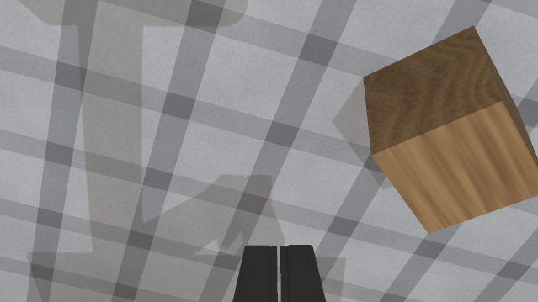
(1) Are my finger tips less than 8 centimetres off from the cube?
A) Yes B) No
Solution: A)
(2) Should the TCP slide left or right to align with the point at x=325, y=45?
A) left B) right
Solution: B)
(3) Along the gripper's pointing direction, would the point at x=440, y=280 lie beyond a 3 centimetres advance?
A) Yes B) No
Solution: A)
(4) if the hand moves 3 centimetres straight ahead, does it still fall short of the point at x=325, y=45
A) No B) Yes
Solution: B)
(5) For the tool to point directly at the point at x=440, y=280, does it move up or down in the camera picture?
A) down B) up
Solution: A)
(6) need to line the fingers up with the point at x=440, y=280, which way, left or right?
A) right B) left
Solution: A)
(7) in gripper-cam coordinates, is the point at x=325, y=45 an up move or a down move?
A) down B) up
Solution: B)
